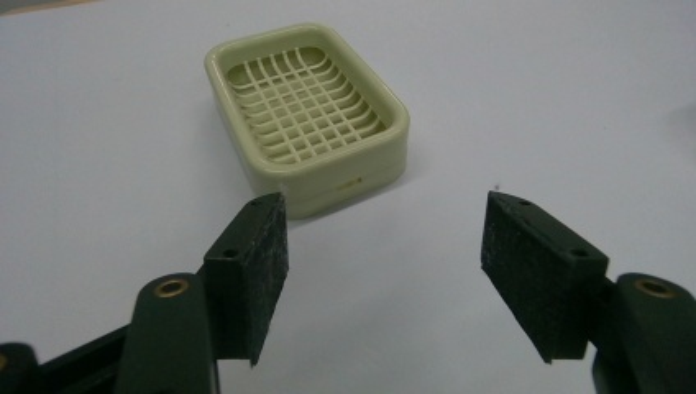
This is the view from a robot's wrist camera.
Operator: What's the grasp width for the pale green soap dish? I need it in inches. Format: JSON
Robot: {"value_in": 3.4}
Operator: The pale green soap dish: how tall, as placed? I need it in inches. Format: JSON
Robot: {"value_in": 1.3}
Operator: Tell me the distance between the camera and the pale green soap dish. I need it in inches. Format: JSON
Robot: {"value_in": 8.1}
